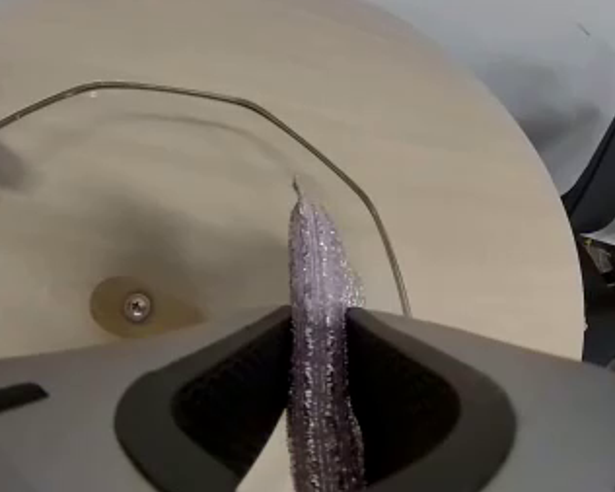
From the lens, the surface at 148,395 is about 2.3 in away.
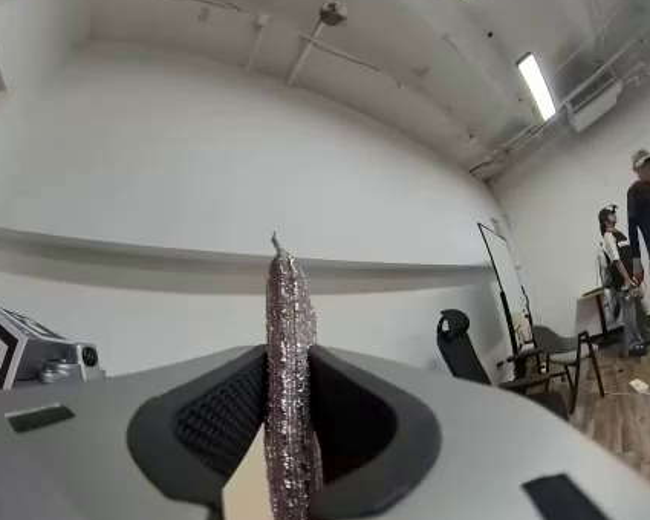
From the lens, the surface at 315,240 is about 47.8 in away.
